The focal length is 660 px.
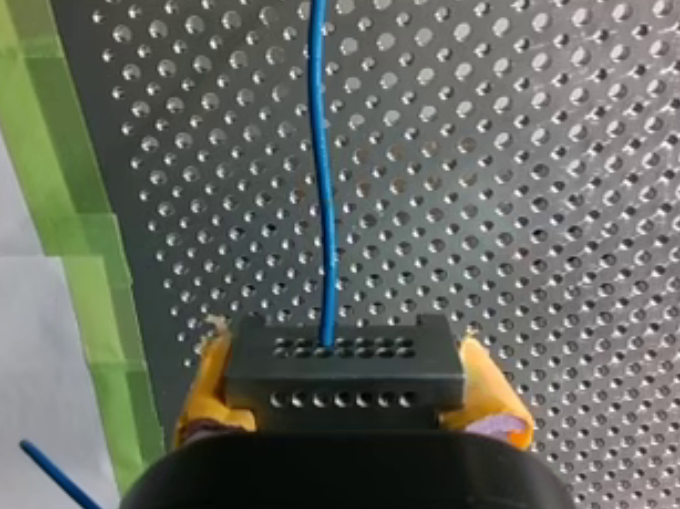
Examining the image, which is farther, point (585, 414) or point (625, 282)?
point (585, 414)

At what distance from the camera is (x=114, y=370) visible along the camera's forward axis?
0.453 metres

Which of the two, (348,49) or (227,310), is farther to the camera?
(227,310)

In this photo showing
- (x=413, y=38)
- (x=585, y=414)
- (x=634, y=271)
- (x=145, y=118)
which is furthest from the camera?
(x=585, y=414)

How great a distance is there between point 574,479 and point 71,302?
1.211 ft

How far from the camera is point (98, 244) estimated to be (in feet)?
1.356

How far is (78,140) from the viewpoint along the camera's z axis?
38.6 cm

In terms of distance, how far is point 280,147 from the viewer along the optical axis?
38.3cm

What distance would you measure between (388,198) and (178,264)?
0.458 feet

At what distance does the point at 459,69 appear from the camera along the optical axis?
0.364 meters

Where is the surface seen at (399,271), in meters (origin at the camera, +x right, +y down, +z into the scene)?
(0.037, 0.010, 0.413)

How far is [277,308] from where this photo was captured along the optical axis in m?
0.427

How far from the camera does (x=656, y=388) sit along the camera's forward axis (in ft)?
1.448

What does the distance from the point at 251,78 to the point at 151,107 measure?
0.059 m

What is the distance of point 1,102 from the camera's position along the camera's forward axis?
14.90 inches

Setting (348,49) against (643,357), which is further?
(643,357)

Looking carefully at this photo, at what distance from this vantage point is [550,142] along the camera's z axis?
0.375 meters

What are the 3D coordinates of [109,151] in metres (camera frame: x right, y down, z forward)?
(-0.134, -0.060, 0.388)

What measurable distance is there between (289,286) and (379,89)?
134mm

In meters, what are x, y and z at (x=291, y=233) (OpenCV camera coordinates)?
(-0.030, -0.013, 0.405)

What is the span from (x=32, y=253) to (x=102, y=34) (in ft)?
0.481

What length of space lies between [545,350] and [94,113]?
31.2 cm

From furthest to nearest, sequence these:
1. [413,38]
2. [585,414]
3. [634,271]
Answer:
[585,414] > [634,271] > [413,38]
